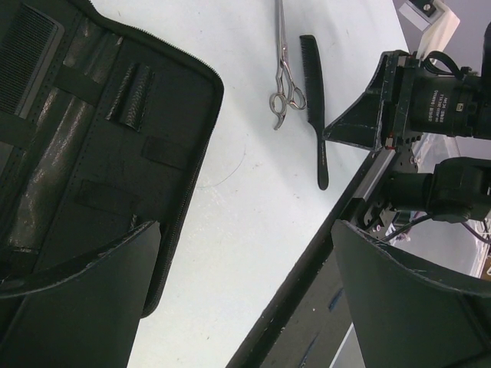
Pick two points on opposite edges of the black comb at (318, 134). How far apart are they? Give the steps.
Actual size ≈ 20.3 cm
Edge pixels: (309, 35), (324, 189)
Size in the image = sqrt((324 - 309)^2 + (189 - 35)^2) = 155 px
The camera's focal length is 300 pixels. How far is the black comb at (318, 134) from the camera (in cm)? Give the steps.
Distance from the camera = focal length * actual size / size in the image = 300 * 20.3 / 155 = 39.3 cm
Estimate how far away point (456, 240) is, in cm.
71.6
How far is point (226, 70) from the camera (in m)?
0.31
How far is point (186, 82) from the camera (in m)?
0.26
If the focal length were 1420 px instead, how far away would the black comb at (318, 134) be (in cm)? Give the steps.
Distance from the camera = focal length * actual size / size in the image = 1420 * 20.3 / 155 = 186.0 cm
